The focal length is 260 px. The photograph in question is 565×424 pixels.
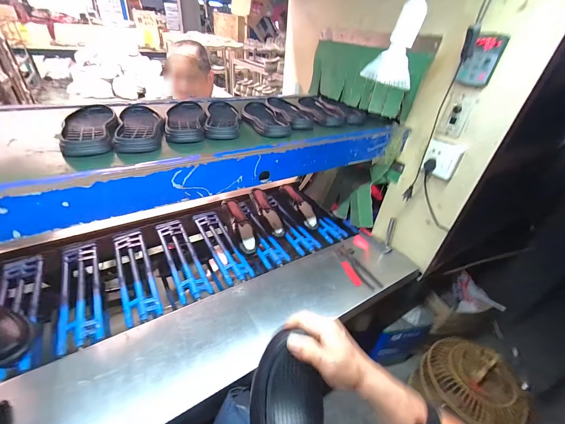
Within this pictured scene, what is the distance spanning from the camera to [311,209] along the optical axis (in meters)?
1.137

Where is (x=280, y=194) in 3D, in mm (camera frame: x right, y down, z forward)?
(-9, -83, 1214)

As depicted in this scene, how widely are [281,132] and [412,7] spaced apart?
0.345 meters

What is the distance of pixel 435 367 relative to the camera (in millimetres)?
1095

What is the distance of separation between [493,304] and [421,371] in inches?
20.46

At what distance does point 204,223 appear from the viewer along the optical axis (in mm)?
1065

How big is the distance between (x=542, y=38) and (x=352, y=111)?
456 millimetres

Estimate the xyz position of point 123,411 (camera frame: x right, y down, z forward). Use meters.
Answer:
(-0.317, 0.396, 0.514)

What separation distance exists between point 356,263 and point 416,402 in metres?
0.567

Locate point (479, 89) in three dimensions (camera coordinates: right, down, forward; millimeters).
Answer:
(488, -305, 637)

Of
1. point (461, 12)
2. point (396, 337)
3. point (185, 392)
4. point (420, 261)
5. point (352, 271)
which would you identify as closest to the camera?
point (185, 392)

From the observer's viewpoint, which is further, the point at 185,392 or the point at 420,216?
the point at 420,216

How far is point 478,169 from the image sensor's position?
2.217 feet

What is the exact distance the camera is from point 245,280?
837mm

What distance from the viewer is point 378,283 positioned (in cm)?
82.8

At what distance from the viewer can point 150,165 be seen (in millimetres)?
448

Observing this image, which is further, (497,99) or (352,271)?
(352,271)

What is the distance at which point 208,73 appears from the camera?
117.6 centimetres

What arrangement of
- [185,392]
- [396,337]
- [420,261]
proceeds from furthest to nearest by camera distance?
1. [396,337]
2. [420,261]
3. [185,392]

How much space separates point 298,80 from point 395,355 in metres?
1.363

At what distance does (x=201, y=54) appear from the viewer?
1.137m

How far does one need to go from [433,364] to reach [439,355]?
0.047 meters
